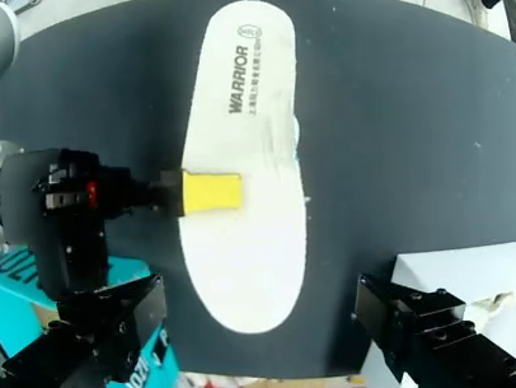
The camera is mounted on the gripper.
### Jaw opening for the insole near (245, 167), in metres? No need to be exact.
0.08 m

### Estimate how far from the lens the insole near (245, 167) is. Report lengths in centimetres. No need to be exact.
17 cm

